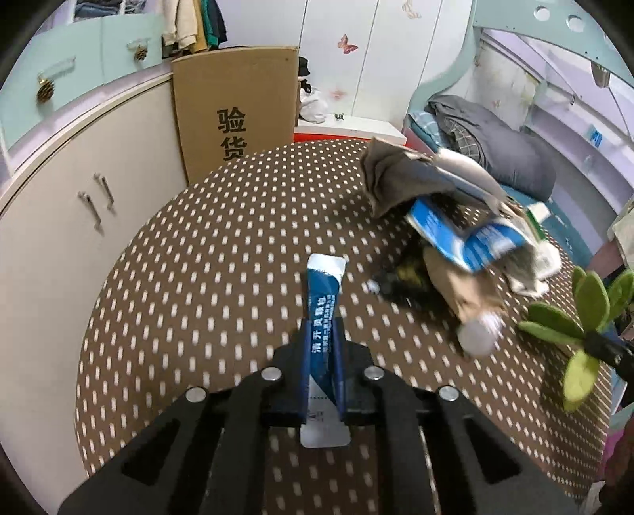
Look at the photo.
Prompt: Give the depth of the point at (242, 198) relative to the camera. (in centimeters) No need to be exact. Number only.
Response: 20

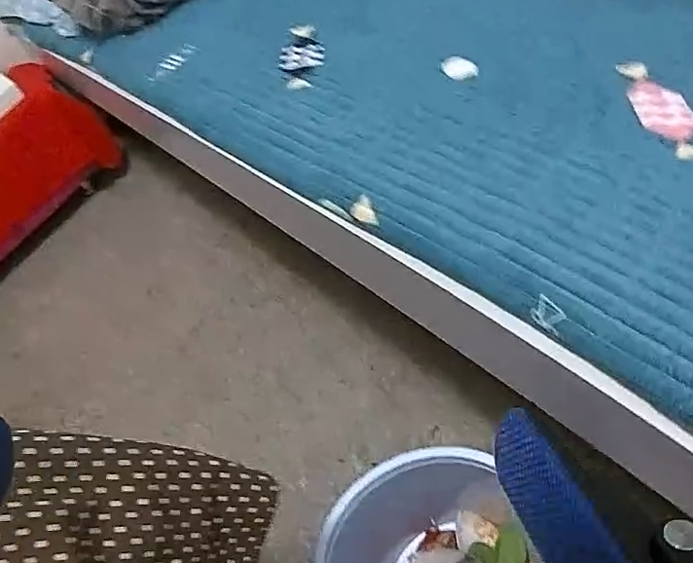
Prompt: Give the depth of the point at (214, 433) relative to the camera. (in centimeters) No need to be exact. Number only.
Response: 101

